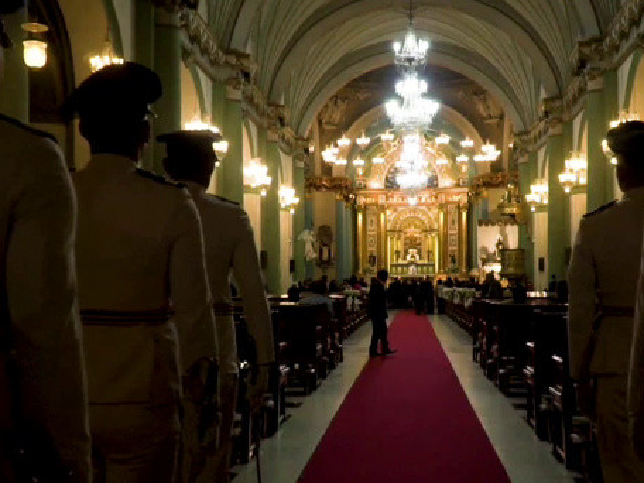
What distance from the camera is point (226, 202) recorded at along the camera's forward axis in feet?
11.8

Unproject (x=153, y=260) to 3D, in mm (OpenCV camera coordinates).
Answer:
(-593, 67, 2597)

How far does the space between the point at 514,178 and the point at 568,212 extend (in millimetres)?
11871

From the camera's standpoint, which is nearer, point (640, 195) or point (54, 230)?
point (54, 230)

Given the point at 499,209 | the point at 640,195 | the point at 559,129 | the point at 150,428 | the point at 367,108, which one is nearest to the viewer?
the point at 150,428

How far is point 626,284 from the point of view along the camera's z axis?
136 inches

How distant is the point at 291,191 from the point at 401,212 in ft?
55.5

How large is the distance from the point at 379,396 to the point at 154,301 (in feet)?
22.1

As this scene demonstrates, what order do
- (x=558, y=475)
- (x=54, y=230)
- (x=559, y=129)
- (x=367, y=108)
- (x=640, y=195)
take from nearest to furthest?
(x=54, y=230)
(x=640, y=195)
(x=558, y=475)
(x=559, y=129)
(x=367, y=108)

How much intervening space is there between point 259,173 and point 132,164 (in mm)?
14788

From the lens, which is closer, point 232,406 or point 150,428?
point 150,428

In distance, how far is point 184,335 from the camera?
9.09 ft

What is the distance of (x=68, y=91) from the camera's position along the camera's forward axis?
36.0ft

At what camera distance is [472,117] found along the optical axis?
3370 centimetres

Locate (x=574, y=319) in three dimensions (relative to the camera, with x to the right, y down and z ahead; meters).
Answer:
(1.21, 0.37, 3.45)

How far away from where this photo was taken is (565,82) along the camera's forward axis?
2018 centimetres

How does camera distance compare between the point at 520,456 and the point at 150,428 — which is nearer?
the point at 150,428

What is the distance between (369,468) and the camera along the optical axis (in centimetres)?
557

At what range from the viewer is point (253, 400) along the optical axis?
11.7 feet

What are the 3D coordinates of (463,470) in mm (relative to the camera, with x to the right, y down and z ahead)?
(1068, 1727, 5446)

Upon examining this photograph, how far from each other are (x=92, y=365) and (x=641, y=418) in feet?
6.03

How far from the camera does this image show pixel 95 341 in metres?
2.52

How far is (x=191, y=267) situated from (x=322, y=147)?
3196 cm
